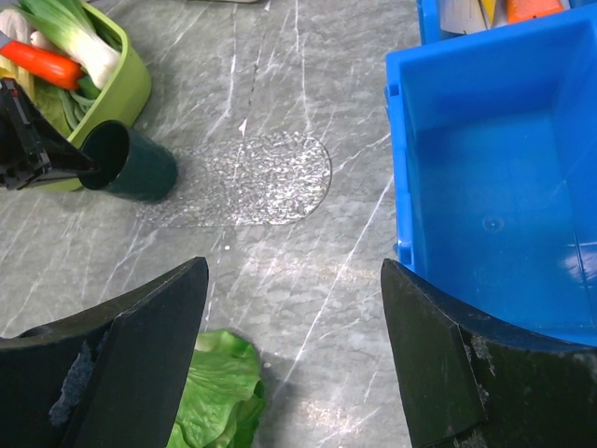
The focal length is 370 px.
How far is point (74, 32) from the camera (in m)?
0.521
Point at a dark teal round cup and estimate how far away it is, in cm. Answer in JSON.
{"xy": [137, 168], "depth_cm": 42.9}
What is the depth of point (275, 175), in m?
0.444
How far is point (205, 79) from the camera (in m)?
0.535
